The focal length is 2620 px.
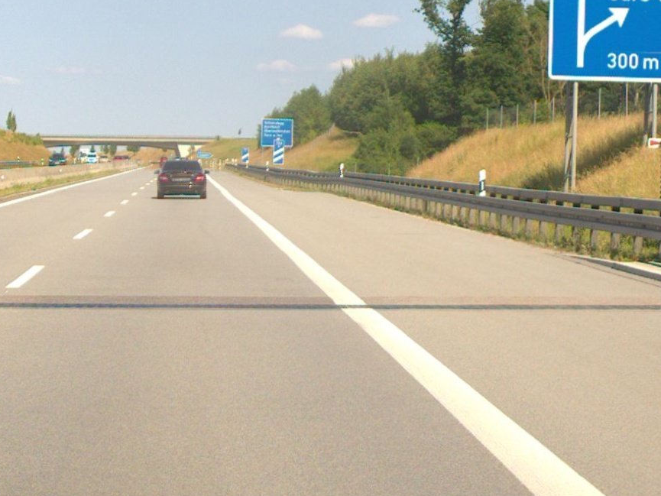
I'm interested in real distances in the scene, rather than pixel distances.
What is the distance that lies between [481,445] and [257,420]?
5.48 ft

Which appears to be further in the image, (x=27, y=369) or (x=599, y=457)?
(x=27, y=369)

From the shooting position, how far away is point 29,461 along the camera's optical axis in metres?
12.8

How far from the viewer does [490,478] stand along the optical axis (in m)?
12.4

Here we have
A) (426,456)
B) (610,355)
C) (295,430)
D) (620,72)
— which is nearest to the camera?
(426,456)

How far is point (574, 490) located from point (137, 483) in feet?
6.53

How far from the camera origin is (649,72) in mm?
64466

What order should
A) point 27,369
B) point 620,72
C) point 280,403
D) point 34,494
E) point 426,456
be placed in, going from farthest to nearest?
point 620,72
point 27,369
point 280,403
point 426,456
point 34,494

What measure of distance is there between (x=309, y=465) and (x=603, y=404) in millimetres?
3735

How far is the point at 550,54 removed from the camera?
64501mm

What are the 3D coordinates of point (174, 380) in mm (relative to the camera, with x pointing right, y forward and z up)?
(-1045, 17556, -879)

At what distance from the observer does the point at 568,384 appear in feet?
56.8

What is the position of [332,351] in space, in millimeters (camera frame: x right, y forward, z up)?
(18, 20036, -789)

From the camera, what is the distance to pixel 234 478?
1227cm

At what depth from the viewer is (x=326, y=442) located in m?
13.9

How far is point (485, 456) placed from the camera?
1325 centimetres

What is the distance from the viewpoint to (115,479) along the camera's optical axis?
1217 cm

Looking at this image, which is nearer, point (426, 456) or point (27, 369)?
point (426, 456)

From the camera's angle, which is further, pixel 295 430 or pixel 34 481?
pixel 295 430

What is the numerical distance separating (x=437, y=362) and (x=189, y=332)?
3500 mm

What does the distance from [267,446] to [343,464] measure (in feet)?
2.56

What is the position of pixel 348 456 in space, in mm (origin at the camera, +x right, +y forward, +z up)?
(92, 13188, -1039)

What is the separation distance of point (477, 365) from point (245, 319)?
5.18m
